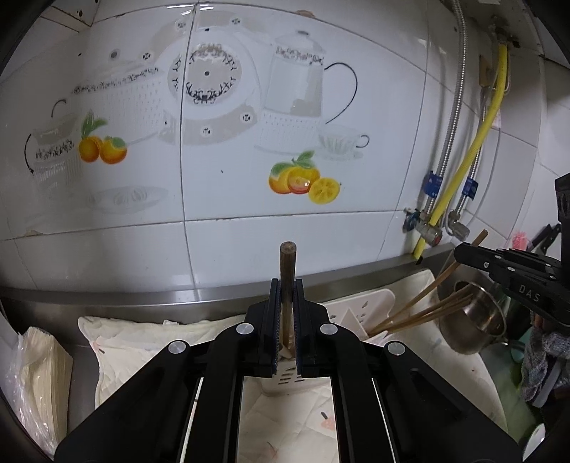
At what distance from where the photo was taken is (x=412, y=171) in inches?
12.57

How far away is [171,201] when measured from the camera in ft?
0.72

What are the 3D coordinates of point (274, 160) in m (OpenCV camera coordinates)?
(-0.015, -0.078, 0.239)

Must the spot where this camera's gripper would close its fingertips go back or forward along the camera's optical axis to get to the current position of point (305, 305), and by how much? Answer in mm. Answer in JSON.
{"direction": "back", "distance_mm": 28}

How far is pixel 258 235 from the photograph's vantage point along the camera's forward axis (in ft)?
0.93

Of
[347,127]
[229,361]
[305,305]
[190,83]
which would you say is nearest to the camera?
[229,361]

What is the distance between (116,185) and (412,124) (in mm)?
407

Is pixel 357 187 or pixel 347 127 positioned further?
pixel 357 187

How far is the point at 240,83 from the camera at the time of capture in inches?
7.11

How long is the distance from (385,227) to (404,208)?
5.0cm

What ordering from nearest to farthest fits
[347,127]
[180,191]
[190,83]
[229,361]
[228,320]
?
1. [229,361]
2. [190,83]
3. [180,191]
4. [347,127]
5. [228,320]

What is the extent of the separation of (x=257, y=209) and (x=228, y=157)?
0.07 metres

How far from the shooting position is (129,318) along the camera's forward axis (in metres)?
0.24

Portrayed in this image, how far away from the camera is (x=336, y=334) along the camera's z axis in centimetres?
7.5

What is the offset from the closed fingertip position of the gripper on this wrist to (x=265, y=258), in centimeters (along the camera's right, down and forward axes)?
(-3.0, 0.5, 17.7)

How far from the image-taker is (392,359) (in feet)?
0.19

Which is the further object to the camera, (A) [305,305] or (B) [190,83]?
(B) [190,83]

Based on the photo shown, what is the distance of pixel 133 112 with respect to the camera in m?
0.15

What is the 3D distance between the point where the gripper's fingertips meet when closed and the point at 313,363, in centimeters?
6.6

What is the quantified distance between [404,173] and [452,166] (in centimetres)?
16.2

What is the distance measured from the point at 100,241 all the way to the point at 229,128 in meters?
0.21

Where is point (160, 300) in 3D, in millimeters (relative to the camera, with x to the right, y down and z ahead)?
(-176, 97, 259)

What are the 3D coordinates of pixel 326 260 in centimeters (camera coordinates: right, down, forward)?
(6.4, 4.9, 35.3)

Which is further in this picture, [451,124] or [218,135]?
[451,124]

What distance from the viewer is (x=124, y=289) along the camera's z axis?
0.816 feet

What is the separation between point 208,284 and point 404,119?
37.9 cm

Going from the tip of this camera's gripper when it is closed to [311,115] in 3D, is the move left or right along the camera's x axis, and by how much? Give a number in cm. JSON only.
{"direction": "right", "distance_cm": 2.8}
